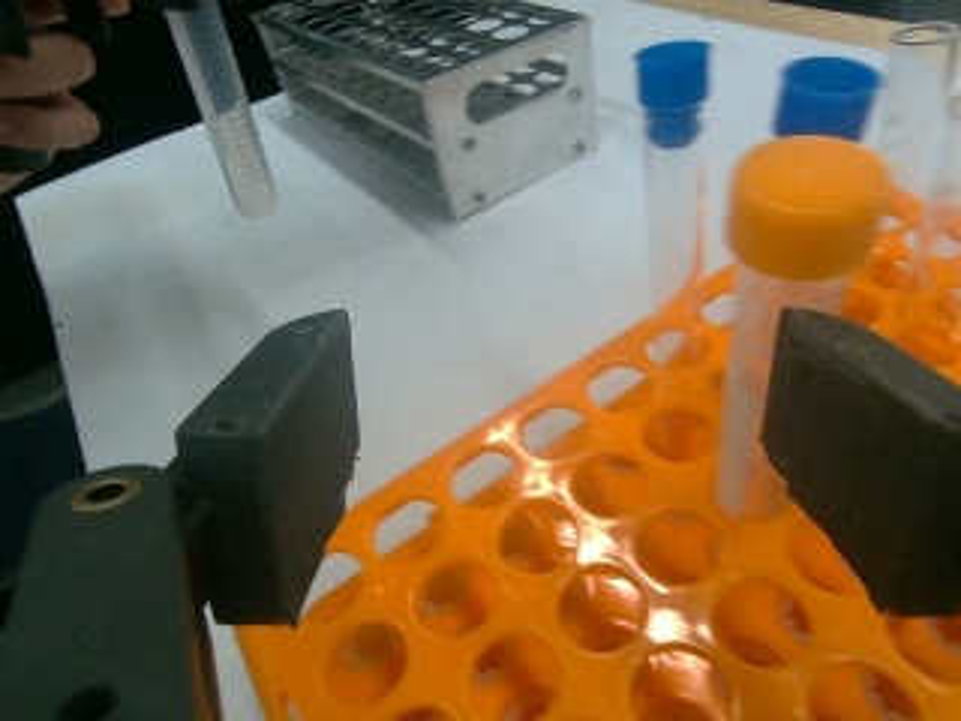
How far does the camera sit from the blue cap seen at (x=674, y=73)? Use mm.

138 mm

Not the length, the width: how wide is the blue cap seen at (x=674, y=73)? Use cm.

1.5 cm

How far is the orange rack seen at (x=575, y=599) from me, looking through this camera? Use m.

0.142 m

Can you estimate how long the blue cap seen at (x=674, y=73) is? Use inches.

0.8 in

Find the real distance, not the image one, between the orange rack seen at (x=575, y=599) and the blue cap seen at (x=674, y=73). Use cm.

11.5 cm

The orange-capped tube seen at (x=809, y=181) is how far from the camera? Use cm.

8.7 cm

